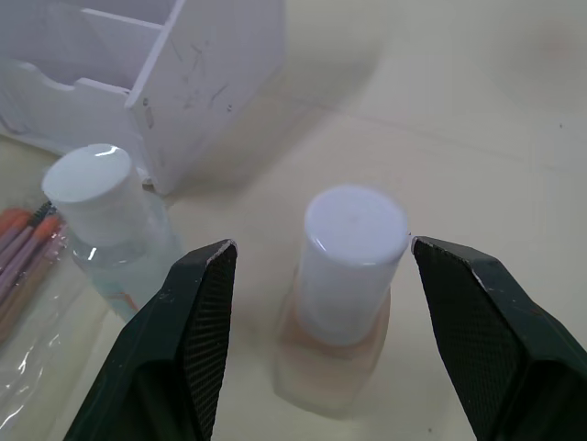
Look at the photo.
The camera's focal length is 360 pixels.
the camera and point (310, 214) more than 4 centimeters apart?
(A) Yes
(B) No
A
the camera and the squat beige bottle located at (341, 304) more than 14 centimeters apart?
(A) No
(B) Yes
A
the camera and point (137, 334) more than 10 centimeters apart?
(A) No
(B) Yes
A
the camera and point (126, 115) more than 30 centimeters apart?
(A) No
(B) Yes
A
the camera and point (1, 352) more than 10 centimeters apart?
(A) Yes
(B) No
A
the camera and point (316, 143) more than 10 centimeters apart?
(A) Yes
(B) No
A
